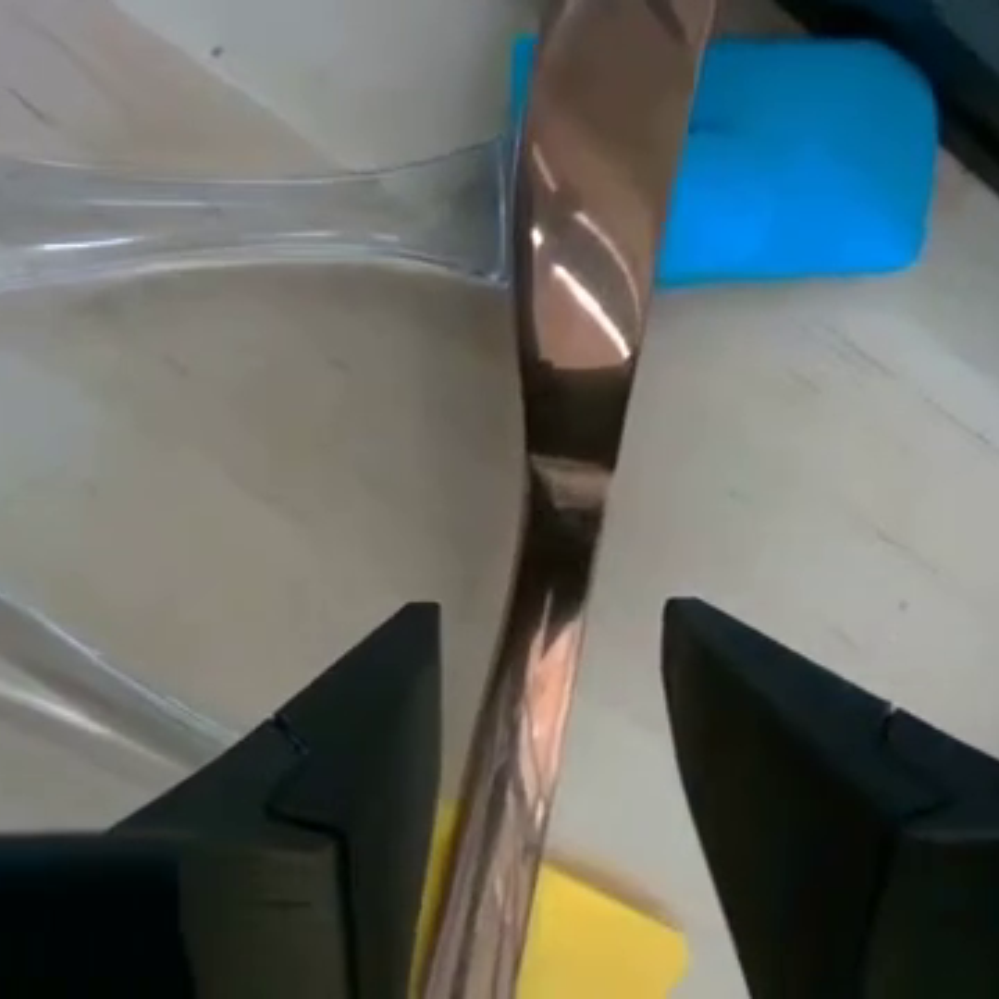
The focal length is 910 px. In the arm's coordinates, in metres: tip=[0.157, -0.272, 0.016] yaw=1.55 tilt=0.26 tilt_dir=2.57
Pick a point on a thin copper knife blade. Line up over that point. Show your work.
Thin copper knife blade: pixel (559, 473)
Spot straight below the gripper: (555, 624)
Offset right in the picture ≈ 0.000 m
Offset up in the picture ≈ 0.020 m
Picture right, in the arm's axes = (cos(yaw), sin(yaw)) = (cos(1.55), sin(1.55)) = (0.021, 1.000)
Picture up, in the arm's axes = (-sin(yaw), cos(yaw)) = (-1.000, 0.021)
Move = offset right × picture right + offset up × picture up = 0.000 × (0.021, 1.000) + 0.020 × (-1.000, 0.021) = (-0.020, 0.000) m
Target = tip + move = (0.157, -0.272) + (-0.020, 0.000) = (0.137, -0.272) m
Length of the move = √((-0.020)² + 0.000²) = 0.02000 m
Lined up before the move (within 0.02 m)? 0.02000 ≥ 0.02, so no
